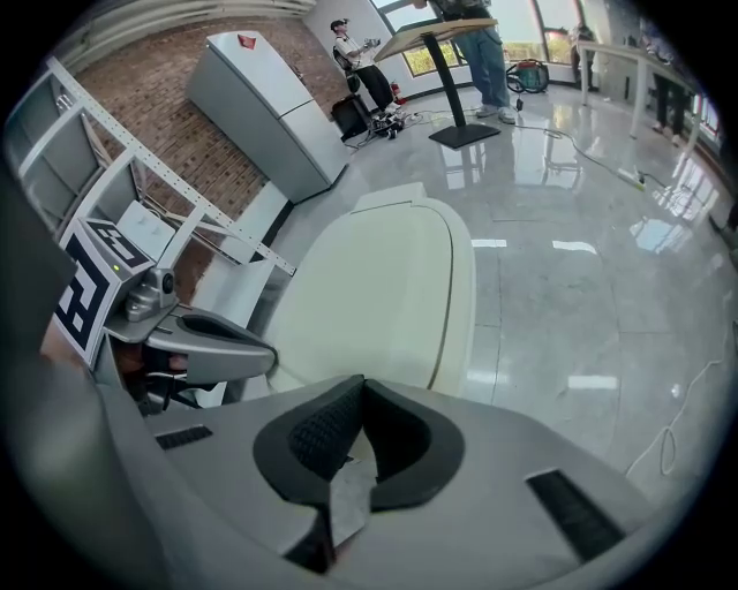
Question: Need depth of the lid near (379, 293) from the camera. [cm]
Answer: Maybe 14.1 centimeters.

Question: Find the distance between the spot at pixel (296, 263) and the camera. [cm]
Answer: It's roughly 102.7 centimeters from the lens.

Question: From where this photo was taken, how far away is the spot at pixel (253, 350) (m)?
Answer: Estimated at 0.142 meters.

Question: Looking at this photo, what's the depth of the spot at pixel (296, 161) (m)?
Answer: Estimated at 1.079 meters.

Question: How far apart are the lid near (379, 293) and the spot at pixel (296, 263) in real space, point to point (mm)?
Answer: It's about 1007 millimeters.

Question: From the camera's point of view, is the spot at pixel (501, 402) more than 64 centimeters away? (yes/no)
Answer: No

